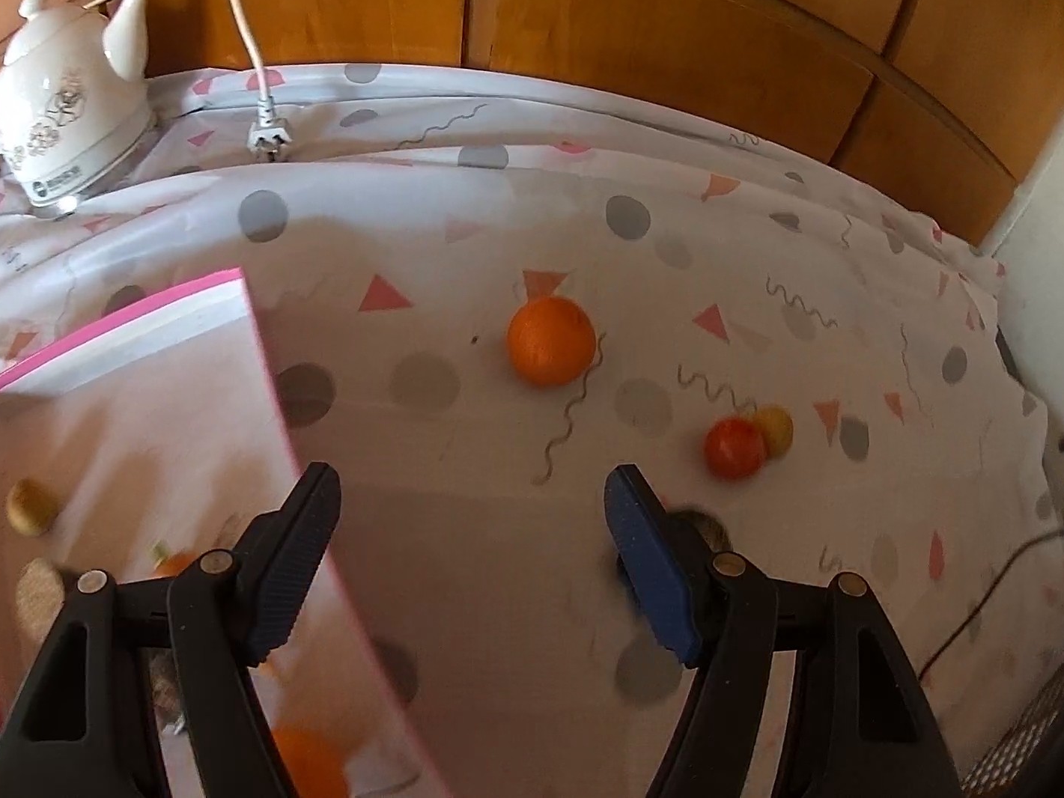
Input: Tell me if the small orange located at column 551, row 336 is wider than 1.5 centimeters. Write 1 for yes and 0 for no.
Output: 1
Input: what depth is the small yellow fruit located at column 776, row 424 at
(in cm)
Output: approx. 18.2 centimeters
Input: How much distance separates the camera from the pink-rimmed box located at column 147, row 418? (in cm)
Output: approx. 17.2 centimeters
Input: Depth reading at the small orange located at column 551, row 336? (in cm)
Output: approx. 18.6 centimeters
